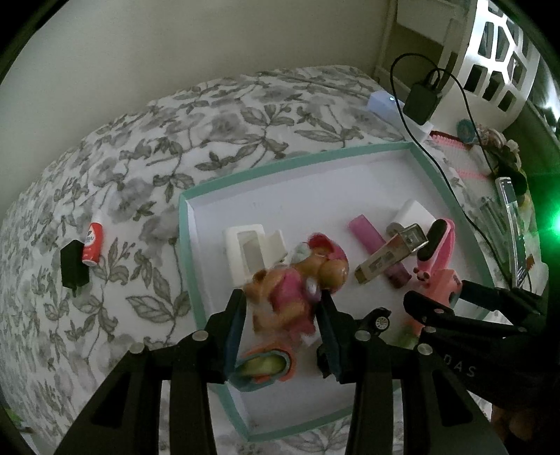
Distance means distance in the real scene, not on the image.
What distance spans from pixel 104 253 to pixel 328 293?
0.257 m

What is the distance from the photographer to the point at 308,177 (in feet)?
0.748

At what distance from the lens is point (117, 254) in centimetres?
19.9

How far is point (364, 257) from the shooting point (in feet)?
0.633

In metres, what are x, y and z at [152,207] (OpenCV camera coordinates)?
(-0.150, -0.039, 0.221)

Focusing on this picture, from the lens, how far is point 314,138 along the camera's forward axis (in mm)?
260

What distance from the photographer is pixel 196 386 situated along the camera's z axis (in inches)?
2.03

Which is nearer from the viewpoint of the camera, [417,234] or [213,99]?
[417,234]

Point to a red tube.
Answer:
(93, 243)

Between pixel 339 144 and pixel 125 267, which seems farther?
pixel 339 144

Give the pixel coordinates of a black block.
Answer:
(73, 269)

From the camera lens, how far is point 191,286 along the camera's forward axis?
160 millimetres

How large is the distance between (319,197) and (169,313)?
0.189 m

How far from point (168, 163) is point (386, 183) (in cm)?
27.0

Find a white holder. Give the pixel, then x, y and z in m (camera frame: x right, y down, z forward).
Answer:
(245, 252), at (-0.027, 0.009, 0.168)

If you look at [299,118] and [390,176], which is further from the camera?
[299,118]

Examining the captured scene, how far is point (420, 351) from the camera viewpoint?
6.2 cm

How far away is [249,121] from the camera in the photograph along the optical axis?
27.2 centimetres

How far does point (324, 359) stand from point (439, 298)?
0.114m

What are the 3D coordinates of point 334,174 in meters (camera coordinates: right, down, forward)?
(0.063, -0.075, 0.230)
